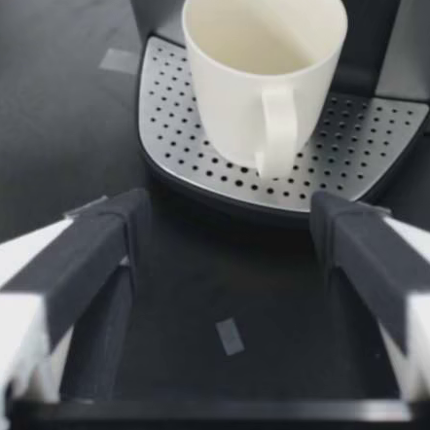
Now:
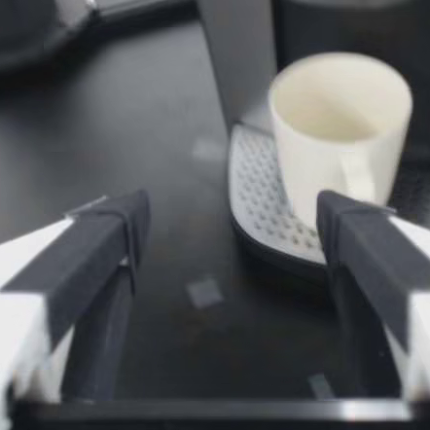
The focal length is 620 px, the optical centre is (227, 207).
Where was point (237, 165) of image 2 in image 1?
[149, 84]
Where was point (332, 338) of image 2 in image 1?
[247, 282]
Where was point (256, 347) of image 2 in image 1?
[165, 292]
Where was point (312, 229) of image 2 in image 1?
[229, 159]
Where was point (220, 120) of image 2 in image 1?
[132, 23]
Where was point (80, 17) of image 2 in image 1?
out of view
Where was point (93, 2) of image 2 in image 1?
out of view
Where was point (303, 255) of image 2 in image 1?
[215, 188]
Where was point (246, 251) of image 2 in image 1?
[155, 180]
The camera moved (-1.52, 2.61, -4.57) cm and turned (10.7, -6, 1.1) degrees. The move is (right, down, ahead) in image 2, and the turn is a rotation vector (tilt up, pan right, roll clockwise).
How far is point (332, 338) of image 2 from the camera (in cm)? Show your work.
In image 1: (247, 282)
Lens distortion: small
Corrected for the turn = (247, 282) rotated by (-10.7, 6, -1.1) degrees = (318, 404)
Shift in y = 404 - 338 = 66 px
Pixels from centre = 404 - 207 = 197 px
Depth = (focal length * move down - pixels from centre * move ahead) / shift = (620 * 2.61 - 197 * (-4.57)) / 66 = (1618.2 - (-900.29)) / 66 = 2518.49 / 66 = 38.2 cm
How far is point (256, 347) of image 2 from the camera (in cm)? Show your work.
In image 1: (165, 292)
Lens distortion: small
Corrected for the turn = (165, 292) rotated by (-10.7, 6, -1.1) degrees = (232, 414)
Shift in y = 414 - 347 = 67 px
Pixels from centre = 414 - 207 = 207 px
Depth = (focal length * move down - pixels from centre * move ahead) / shift = (620 * 2.61 - 207 * (-4.57)) / 67 = (1618.2 - (-945.99)) / 67 = 2564.19 / 67 = 38.3 cm
